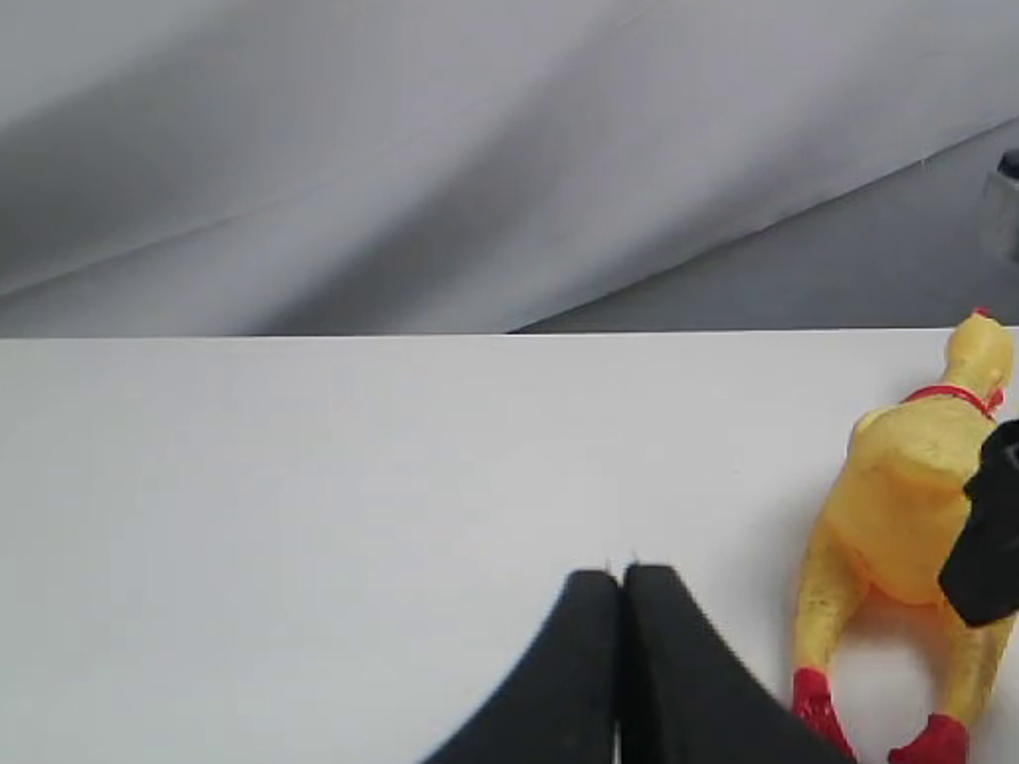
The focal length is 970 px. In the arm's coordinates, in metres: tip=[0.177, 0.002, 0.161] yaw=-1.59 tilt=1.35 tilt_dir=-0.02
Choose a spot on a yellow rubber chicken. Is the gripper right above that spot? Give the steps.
Yellow rubber chicken: at (899, 491)
Going straight down, the gripper lands: below the image
Error right in the image: about 0.108 m
Error up in the image: about 0.208 m
Image right, in the arm's axes = (cos(yaw), sin(yaw)) = (cos(-1.59), sin(-1.59)) = (-0.019, -1.000)
Image up, in the arm's axes = (-sin(yaw), cos(yaw)) = (1.000, -0.019)
Move = error right * image right + error up * image up = 0.108 * (-0.019, -1.000) + 0.208 * (1.000, -0.019) = (0.206, -0.112) m
Goal = tip + move = (0.177, 0.002) + (0.206, -0.112) = (0.383, -0.110) m
Length of the move = sqrt(0.206^2 + (-0.112)^2) = 0.234 m
Lined up (within 0.02 m)? 0.234 >= 0.02, so no
